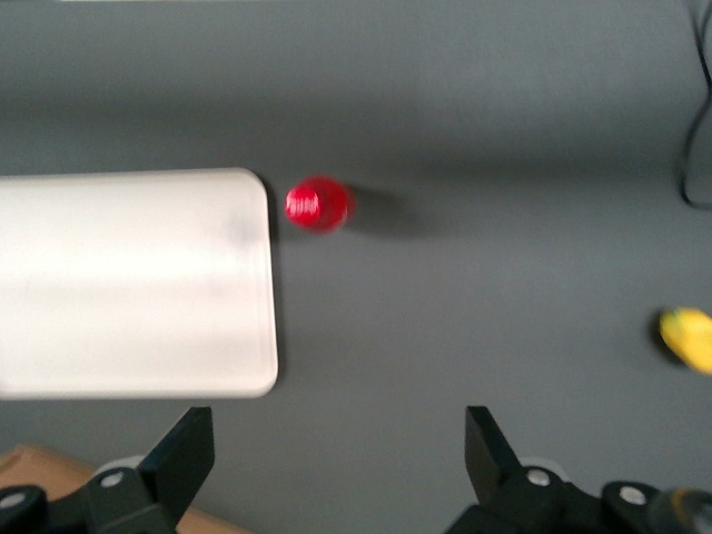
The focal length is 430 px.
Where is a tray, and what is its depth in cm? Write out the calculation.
Pixel: (134, 284)
Endpoints: (137, 172), (139, 398)
Size in pixels = sqrt((139 - 137)^2 + (398 - 172)^2) = 226 px
Actual size ≈ 27.2 cm
Depth = focal length * actual size / size in pixels = 430 * 27.2 / 226 = 51.8 cm
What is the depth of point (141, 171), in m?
0.48
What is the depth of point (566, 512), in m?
0.09
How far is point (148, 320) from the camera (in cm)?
50.9
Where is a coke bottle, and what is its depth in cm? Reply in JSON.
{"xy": [318, 205], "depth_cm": 32.5}
